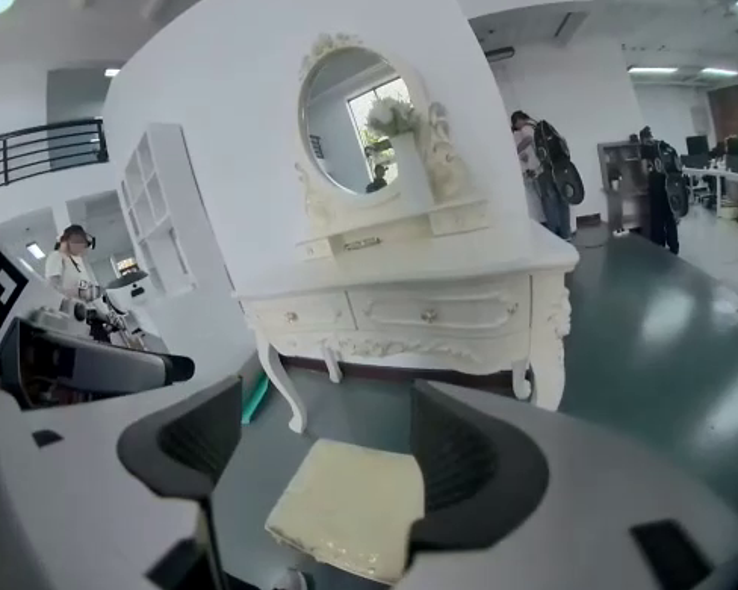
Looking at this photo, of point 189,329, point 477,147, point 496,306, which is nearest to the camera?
point 496,306

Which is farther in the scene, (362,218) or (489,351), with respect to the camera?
(362,218)

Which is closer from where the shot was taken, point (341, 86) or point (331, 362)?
point (341, 86)

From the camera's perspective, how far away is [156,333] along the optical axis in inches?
38.42

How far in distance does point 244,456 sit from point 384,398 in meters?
0.755

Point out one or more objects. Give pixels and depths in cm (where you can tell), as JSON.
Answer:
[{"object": "table", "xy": [407, 303], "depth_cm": 49.9}, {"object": "stool", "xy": [350, 506]}]

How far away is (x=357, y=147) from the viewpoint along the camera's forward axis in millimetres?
754

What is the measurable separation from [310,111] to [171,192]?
1.002 m

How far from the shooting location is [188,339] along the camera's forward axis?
3.637 feet

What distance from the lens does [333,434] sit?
3.226 ft

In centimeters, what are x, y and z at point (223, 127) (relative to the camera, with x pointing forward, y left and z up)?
(86.1, 74.5, 88.8)

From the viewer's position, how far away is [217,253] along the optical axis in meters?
1.280

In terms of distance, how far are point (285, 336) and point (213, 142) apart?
1.172m

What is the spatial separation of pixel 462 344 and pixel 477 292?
11.7cm

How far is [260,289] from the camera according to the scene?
671mm

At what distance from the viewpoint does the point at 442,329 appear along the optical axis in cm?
48.7

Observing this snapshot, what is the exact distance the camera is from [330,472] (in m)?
0.443

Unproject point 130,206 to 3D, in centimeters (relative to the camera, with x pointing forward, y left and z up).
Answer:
(116.1, 192.1, 70.1)
